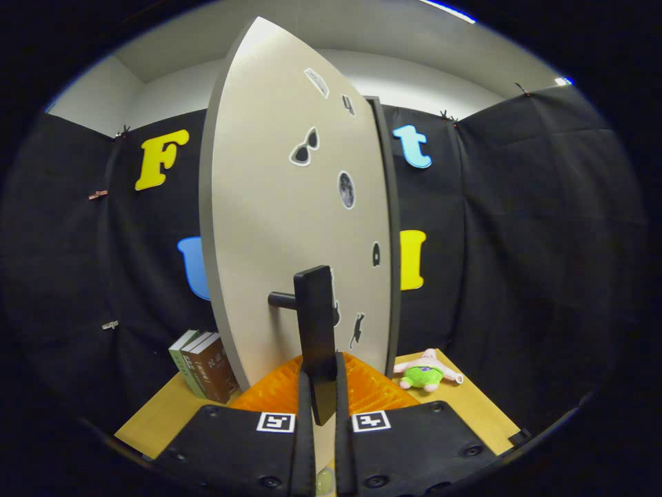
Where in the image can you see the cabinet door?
(285, 228)

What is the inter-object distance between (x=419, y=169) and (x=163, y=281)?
4.192ft

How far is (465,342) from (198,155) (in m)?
1.691

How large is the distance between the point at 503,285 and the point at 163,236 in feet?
4.899

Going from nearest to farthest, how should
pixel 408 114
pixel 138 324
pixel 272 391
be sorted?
pixel 272 391
pixel 138 324
pixel 408 114

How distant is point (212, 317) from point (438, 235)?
1111 mm

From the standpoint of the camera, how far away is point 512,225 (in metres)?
0.739

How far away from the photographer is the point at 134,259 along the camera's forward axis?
0.666 metres

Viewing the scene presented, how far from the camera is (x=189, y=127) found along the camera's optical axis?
68.7 centimetres

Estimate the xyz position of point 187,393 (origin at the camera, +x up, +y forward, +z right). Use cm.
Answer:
(-57.9, 50.7, -50.1)

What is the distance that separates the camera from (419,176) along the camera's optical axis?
0.984m

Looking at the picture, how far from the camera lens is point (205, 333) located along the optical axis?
1.838 feet

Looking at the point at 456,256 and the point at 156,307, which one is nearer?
the point at 156,307

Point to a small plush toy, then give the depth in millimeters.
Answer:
(427, 373), 587 millimeters

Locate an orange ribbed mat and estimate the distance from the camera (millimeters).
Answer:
(272, 393), 83 millimeters

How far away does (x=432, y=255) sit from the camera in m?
1.047

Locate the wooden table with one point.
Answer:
(472, 407)

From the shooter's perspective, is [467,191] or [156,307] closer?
[156,307]

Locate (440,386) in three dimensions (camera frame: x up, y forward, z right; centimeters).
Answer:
(-53.1, 56.6, 37.9)

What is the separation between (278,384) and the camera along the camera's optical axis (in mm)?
92

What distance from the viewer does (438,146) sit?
979 millimetres
